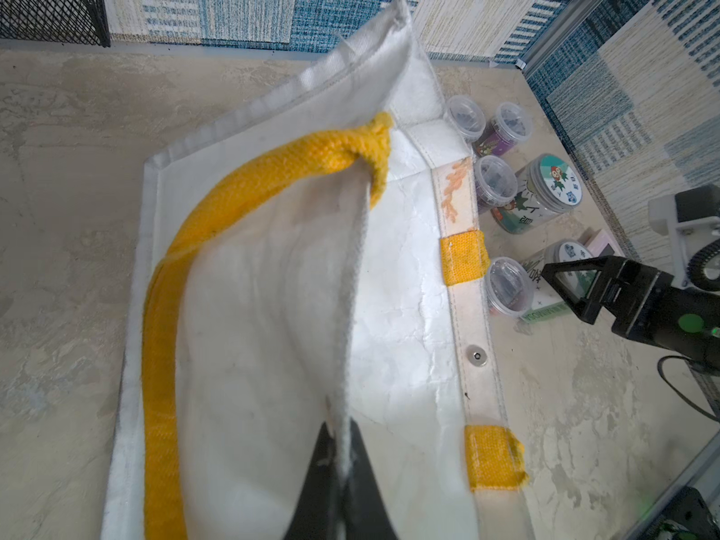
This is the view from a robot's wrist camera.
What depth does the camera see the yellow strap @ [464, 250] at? about 25.2 centimetres
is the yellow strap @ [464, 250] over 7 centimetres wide no
